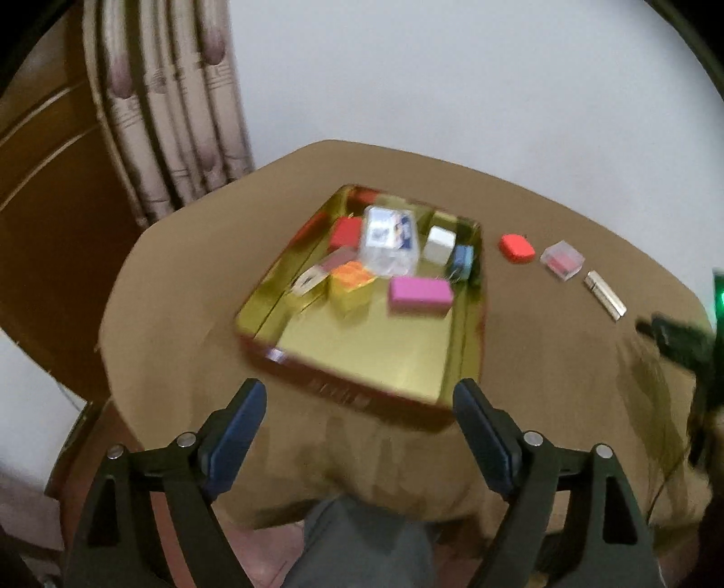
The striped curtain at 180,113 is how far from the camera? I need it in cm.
The camera is 53.3 centimetres from the striped curtain at 180,113.
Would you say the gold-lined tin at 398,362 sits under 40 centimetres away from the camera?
Yes.
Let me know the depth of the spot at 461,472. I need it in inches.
It's about 6.9 inches away.
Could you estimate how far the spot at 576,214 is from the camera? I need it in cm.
About 46.8 centimetres.
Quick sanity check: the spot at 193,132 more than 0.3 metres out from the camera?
Yes.
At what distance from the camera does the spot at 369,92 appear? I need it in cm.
Around 53.6 centimetres.
